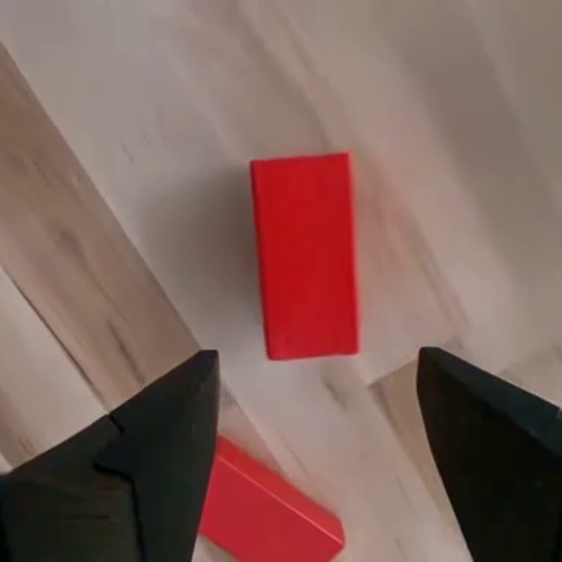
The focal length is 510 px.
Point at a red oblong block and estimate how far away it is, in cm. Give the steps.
Location: (303, 255)
Edge pixels: (300, 157), (316, 358)
Span in the image = sqrt((316 - 300)**2 + (358 - 157)**2) = 202 px
Actual span ~ 5.9 cm
Distance from the camera = focal length * actual span / span in the image = 510 * 5.9 / 202 = 14.9 cm
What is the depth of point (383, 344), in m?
0.184
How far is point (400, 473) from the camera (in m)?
0.194
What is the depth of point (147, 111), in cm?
16.7
